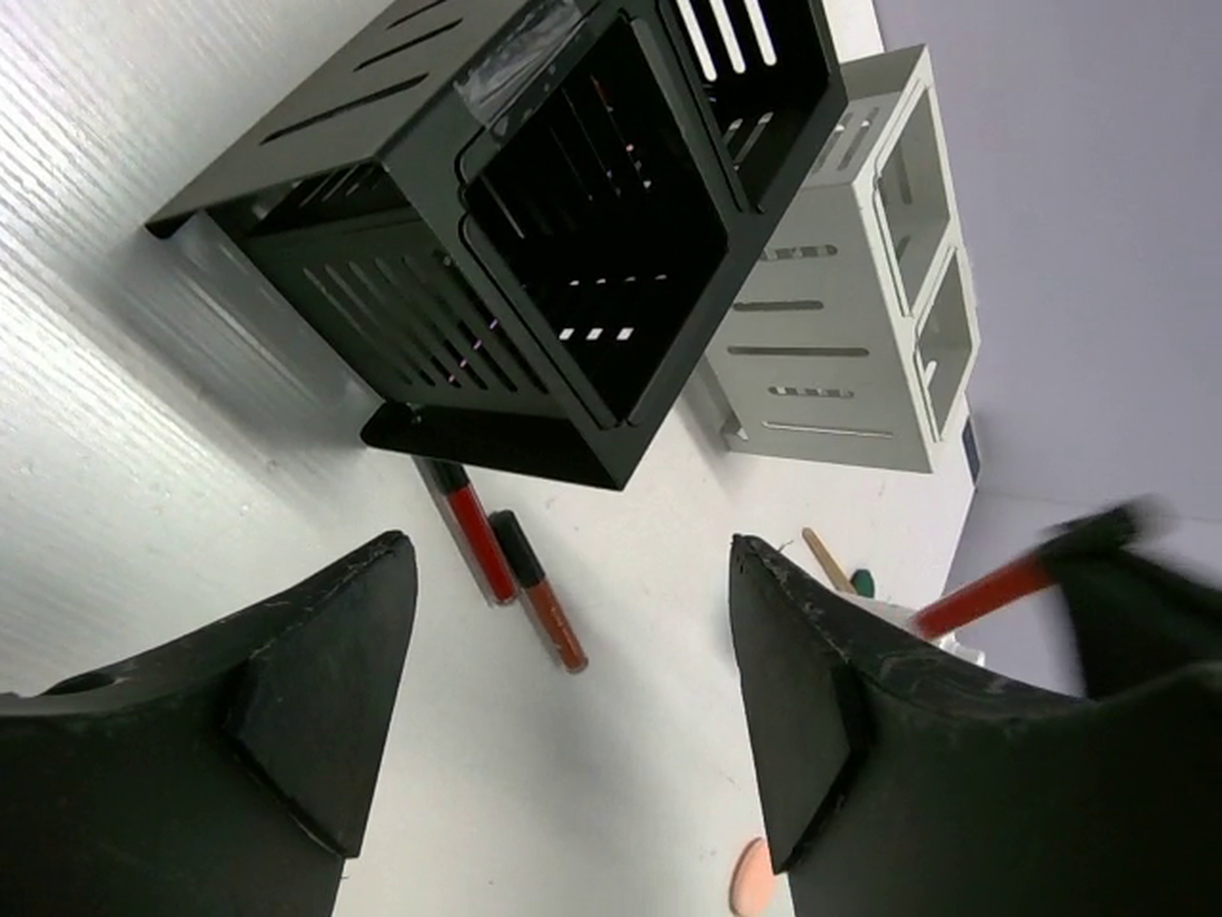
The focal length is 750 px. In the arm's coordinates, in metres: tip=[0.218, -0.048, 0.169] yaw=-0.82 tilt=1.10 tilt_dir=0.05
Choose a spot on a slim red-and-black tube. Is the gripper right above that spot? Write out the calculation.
Slim red-and-black tube: pixel (468, 524)
Spot straight below the gripper: (209, 474)
Gap right in the picture: about 0.102 m
Gap up in the picture: about -0.032 m
Picture right, in the arm's axes = (cos(yaw), sin(yaw)) = (cos(-0.82), sin(-0.82)) = (0.682, -0.731)
Picture up, in the arm's axes = (-sin(yaw), cos(yaw)) = (0.731, 0.682)
Move = gap right * picture right + gap up * picture up = 0.102 * (0.682, -0.731) + (-0.032) * (0.731, 0.682) = (0.046, -0.096) m
Target = tip + move = (0.218, -0.048) + (0.046, -0.096) = (0.264, -0.144) m
Length of the move = sqrt(0.046^2 + (-0.096)^2) = 0.106 m
Lined up (within 0.02 m)? 0.106 >= 0.02, so no
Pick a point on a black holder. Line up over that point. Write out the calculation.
Black holder: pixel (516, 201)
Spot straight below the gripper: (209, 474)
Gap right in the picture: about 0.089 m
Gap up in the picture: about 0.094 m
Picture right, in the arm's axes = (cos(yaw), sin(yaw)) = (cos(-0.82), sin(-0.82)) = (0.682, -0.731)
Picture up, in the arm's axes = (-sin(yaw), cos(yaw)) = (0.731, 0.682)
Move = gap right * picture right + gap up * picture up = 0.089 * (0.682, -0.731) + 0.094 * (0.731, 0.682) = (0.129, -0.001) m
Target = tip + move = (0.218, -0.048) + (0.129, -0.001) = (0.347, -0.049) m
Length of the move = sqrt(0.129^2 + (-0.001)^2) = 0.129 m
Lined up before moving (within 0.02 m)? 0.129 >= 0.02, so no
